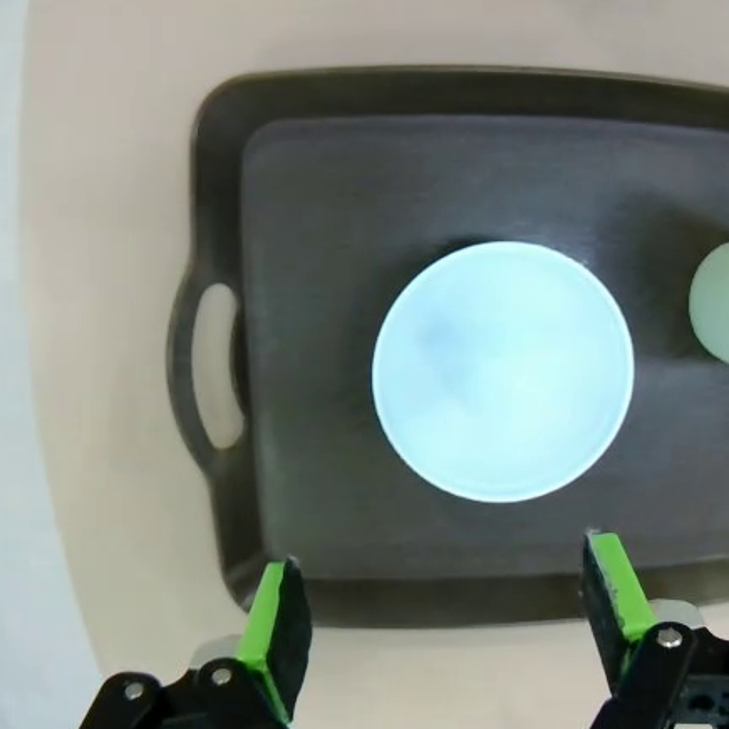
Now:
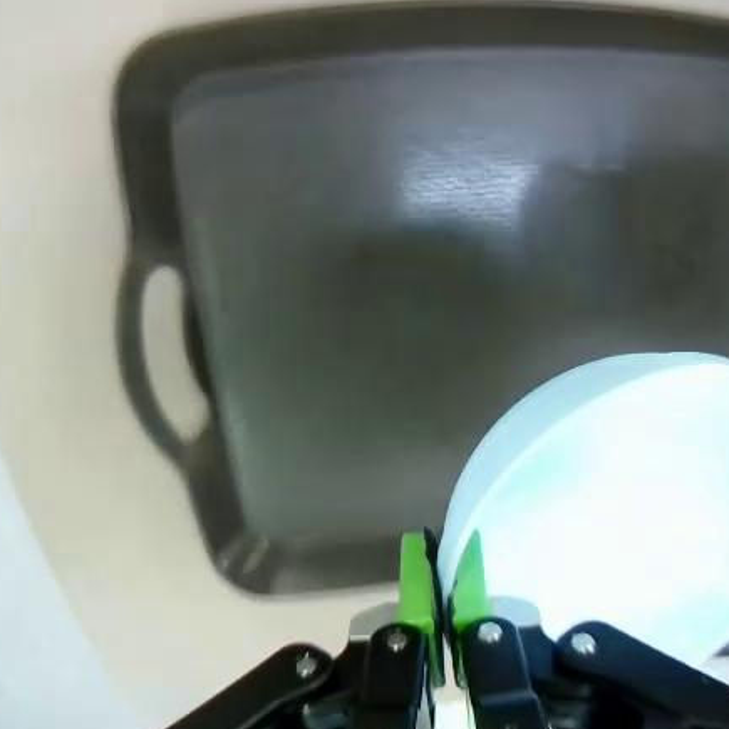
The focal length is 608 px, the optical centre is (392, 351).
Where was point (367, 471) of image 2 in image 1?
[388, 507]
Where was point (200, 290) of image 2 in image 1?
[251, 312]
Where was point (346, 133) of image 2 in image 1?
[394, 181]
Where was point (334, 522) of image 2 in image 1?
[351, 554]
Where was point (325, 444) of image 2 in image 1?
[351, 474]
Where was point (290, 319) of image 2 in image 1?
[330, 347]
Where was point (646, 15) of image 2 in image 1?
[672, 92]
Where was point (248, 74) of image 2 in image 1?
[313, 122]
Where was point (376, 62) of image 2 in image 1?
[424, 121]
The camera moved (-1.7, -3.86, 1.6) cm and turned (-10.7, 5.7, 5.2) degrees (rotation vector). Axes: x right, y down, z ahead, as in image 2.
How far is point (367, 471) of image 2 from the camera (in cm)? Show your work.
Match in image 1: (388, 507)
Lens distortion: small
With the camera's turn undone = (388, 507) rotated by (10.7, -5.7, -5.2) degrees = (337, 393)
Parallax in y = 393 - 471 = -78 px
Pixels from centre = 393 - 351 = 42 px
Depth = (focal length · move down - pixels from centre · move ahead) / parallax = (608 · (-3.86) - 42 · 1.6) / (-78) = (-2346.88 - 67.2) / (-78) = -2414.08 / (-78) = 30.9 cm
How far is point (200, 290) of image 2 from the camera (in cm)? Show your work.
Match in image 1: (251, 312)
Lens distortion: small
With the camera's turn undone = (251, 312) rotated by (10.7, -5.7, -5.2) degrees = (172, 209)
Parallax in y = 209 - 290 = -81 px
Pixels from centre = 209 - 351 = -142 px
Depth = (focal length · move down - pixels from centre · move ahead) / parallax = (608 · (-3.86) - (-142) · 1.6) / (-81) = (-2346.88 - (-227.2)) / (-81) = -2119.68 / (-81) = 26.2 cm
